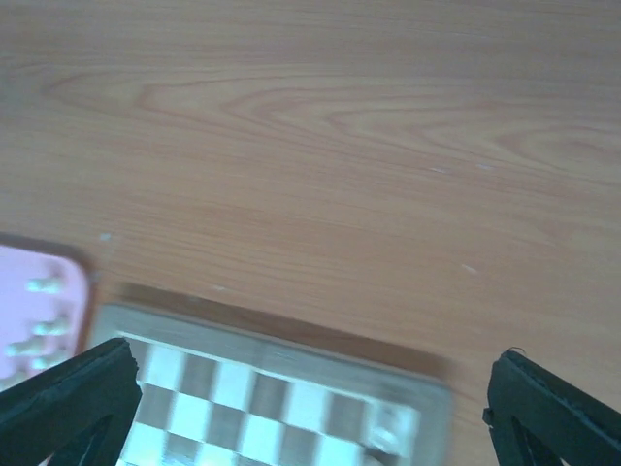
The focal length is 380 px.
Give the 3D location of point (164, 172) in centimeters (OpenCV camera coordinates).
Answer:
(-13.6, -5.6, 35.1)

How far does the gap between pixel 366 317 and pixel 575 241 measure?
6.86 inches

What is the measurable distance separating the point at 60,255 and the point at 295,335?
0.759 ft

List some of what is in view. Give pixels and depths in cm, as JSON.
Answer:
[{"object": "board", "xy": [271, 399], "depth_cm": 28.5}]

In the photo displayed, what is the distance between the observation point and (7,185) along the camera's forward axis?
374mm

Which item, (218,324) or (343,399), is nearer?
(343,399)

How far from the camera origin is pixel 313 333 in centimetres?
31.3

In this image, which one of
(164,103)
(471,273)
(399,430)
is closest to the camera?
(399,430)

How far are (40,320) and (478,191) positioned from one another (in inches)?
15.93

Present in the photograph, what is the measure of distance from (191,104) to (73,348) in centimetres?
24.5

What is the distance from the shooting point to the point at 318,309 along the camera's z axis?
315mm

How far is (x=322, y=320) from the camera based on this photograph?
0.313m

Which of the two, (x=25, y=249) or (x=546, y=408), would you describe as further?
(x=25, y=249)

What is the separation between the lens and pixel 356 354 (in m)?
0.305

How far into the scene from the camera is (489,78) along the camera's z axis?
0.322 meters

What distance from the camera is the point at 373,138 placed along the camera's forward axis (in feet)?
1.077

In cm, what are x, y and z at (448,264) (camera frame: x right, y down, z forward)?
(11.1, 2.6, 30.5)

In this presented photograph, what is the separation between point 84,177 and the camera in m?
0.363
